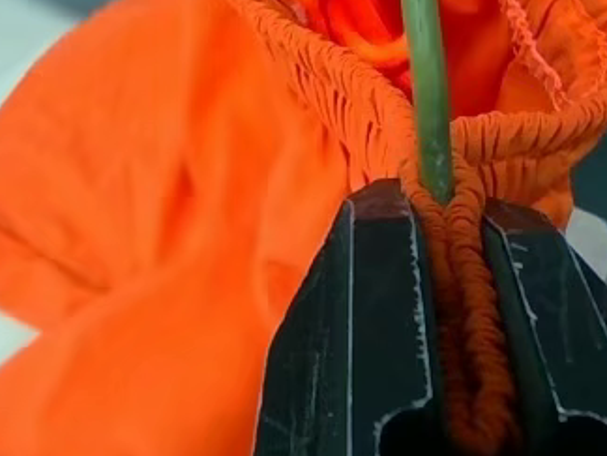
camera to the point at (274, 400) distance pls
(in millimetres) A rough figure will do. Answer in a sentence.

The point at (274, 400) lies at roughly 67 mm from the camera.

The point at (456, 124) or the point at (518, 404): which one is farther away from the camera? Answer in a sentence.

Checking the point at (456, 124) against the point at (518, 404), the farther from the camera turns out to be the point at (456, 124).

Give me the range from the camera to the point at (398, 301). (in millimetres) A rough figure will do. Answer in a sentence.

Measured from the camera, the point at (398, 301) is 68 mm away.

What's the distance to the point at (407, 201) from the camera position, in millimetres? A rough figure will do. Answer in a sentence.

Along the camera's viewing axis, the point at (407, 201) is 86 mm out.

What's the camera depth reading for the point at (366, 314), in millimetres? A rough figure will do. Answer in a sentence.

The scene depth at the point at (366, 314) is 67 mm.

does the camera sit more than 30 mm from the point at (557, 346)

yes

